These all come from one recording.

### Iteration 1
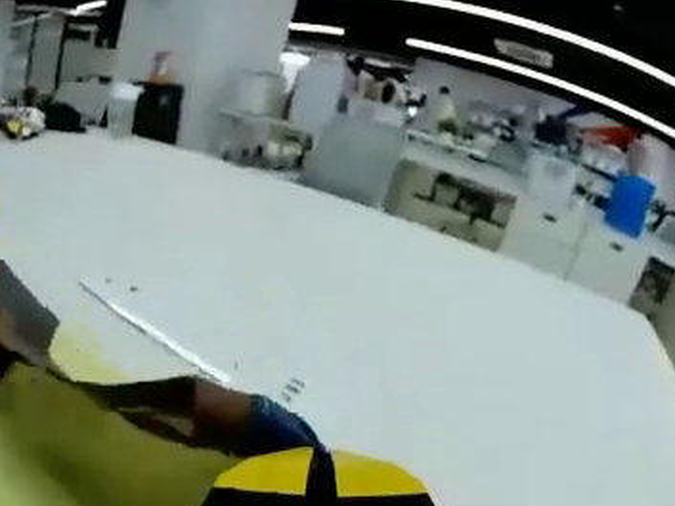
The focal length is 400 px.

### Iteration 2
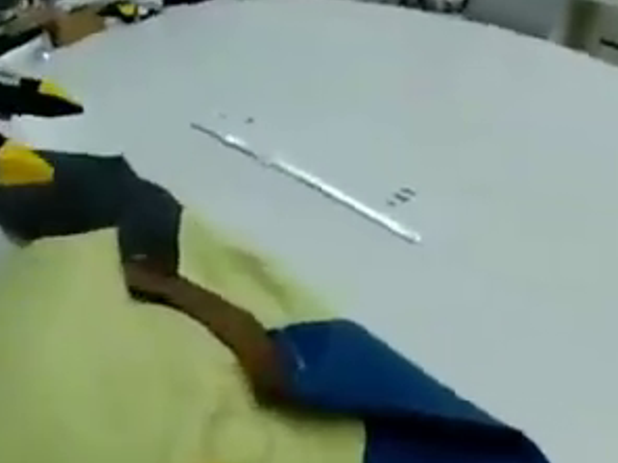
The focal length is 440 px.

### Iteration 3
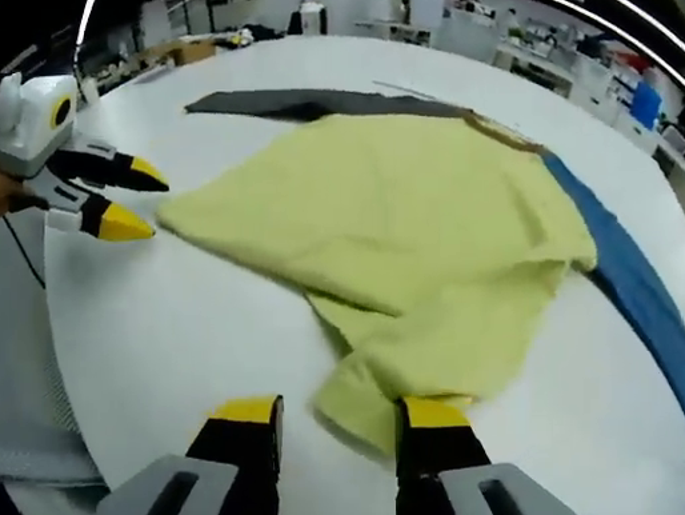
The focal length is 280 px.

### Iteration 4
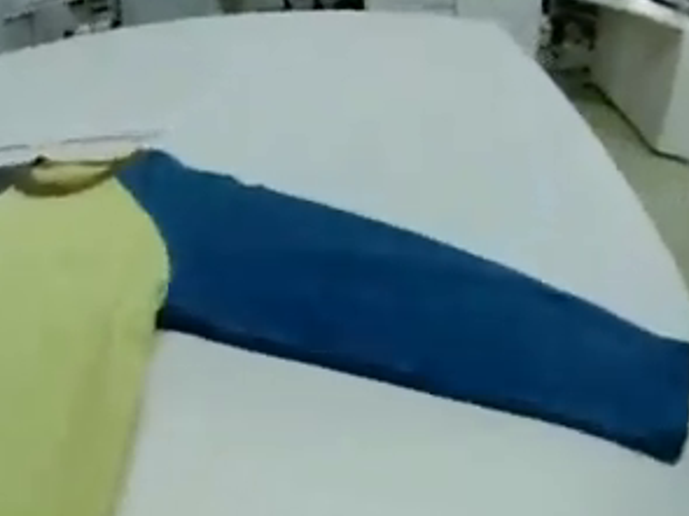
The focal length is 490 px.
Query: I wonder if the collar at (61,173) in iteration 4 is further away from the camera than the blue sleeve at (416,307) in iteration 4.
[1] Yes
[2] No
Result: [1] Yes
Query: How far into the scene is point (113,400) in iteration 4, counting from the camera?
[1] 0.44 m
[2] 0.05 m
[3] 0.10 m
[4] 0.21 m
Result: [4] 0.21 m
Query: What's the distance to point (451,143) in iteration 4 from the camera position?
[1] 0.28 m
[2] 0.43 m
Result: [2] 0.43 m
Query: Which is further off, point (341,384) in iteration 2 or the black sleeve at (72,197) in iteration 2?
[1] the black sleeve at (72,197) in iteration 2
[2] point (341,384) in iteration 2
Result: [1] the black sleeve at (72,197) in iteration 2
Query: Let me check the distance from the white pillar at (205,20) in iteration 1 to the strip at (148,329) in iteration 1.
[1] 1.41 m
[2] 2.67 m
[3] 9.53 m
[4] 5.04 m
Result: [2] 2.67 m
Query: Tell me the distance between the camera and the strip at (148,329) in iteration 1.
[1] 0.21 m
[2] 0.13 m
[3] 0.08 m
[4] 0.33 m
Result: [4] 0.33 m
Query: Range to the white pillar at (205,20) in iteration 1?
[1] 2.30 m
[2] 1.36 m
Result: [1] 2.30 m
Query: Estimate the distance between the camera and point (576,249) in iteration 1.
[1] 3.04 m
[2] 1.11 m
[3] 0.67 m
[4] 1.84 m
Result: [4] 1.84 m
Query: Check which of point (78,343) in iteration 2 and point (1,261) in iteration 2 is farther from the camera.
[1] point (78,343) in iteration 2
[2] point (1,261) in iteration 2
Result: [2] point (1,261) in iteration 2
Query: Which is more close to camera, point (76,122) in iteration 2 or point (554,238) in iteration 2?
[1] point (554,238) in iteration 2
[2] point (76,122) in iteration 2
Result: [1] point (554,238) in iteration 2
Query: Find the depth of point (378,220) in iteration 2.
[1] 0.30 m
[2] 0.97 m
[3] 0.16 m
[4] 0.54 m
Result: [1] 0.30 m
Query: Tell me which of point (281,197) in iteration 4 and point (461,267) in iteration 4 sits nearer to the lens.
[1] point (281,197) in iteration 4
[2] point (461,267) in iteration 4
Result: [2] point (461,267) in iteration 4
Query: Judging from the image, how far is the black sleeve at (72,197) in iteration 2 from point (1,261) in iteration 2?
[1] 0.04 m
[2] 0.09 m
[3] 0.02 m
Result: [2] 0.09 m
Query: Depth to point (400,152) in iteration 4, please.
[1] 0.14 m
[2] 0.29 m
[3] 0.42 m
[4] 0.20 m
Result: [3] 0.42 m
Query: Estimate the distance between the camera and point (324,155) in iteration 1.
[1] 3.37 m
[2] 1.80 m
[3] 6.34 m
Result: [2] 1.80 m
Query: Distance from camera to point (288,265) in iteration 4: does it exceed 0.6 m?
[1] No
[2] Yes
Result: [1] No
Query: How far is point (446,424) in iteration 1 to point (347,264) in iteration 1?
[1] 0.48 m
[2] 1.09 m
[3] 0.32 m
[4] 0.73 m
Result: [3] 0.32 m
